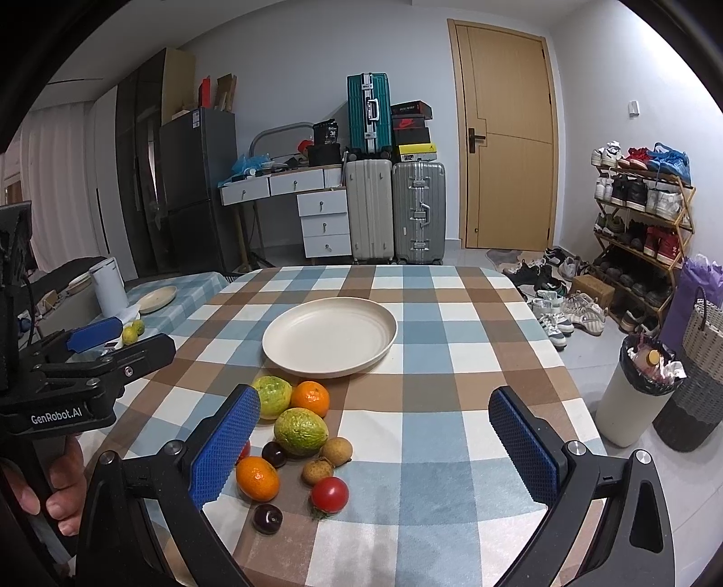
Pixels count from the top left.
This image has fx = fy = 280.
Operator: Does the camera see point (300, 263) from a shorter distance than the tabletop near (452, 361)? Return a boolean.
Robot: False
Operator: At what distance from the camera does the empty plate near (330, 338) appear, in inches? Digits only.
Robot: 20.0
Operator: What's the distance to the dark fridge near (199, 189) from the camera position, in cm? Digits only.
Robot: 224.0
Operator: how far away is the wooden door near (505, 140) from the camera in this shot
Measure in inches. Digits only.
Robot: 102.5
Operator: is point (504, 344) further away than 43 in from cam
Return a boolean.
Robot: False
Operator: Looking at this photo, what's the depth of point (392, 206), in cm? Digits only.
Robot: 225.0
